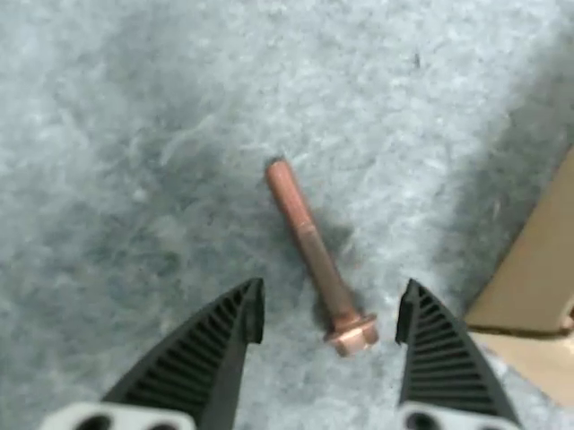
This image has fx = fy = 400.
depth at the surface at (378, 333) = 14.7 centimeters.
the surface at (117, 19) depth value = 16.8 centimeters.
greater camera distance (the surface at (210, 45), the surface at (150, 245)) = The surface at (210, 45).
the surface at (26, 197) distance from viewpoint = 14.7 centimeters.
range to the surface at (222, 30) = 17.2 centimeters.
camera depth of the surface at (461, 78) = 17.7 centimeters.
